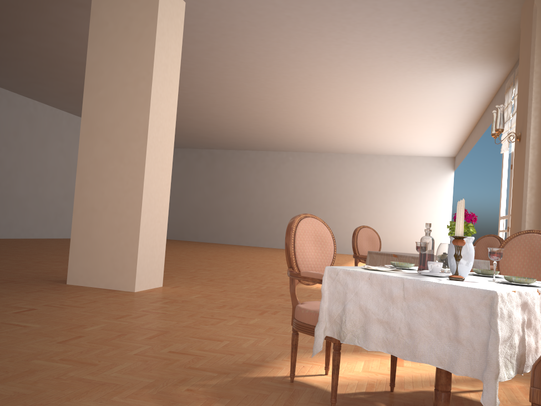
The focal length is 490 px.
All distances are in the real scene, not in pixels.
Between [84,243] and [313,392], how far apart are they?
403 cm

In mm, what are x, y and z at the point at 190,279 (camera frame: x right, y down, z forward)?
(-1165, 1109, 7174)

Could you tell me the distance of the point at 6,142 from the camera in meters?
13.4

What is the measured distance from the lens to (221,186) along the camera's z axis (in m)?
21.0

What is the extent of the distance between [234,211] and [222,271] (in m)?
12.2

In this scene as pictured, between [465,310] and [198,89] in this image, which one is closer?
[465,310]

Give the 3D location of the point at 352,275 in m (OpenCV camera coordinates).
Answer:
(0.35, 0.31, 2.09)

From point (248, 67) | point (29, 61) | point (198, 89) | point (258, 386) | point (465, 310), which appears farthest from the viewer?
point (198, 89)

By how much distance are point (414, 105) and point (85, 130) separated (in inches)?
329

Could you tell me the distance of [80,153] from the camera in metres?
5.82

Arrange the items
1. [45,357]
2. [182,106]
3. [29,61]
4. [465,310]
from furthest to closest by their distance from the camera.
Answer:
[182,106]
[29,61]
[45,357]
[465,310]

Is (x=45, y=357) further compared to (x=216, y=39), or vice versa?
(x=216, y=39)

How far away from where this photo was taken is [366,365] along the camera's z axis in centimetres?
313

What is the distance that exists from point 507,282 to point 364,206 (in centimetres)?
1759

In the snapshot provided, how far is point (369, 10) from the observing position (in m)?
6.99

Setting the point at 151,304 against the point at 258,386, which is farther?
the point at 151,304

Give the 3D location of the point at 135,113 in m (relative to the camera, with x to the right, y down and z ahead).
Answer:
(-1.55, -1.03, 5.67)

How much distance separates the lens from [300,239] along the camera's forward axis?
275 cm

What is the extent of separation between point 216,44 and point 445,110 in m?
6.22

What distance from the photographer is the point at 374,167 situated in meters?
19.4

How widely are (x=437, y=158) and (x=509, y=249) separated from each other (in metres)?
16.8

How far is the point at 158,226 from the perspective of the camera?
235 inches

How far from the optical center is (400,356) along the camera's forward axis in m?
1.87
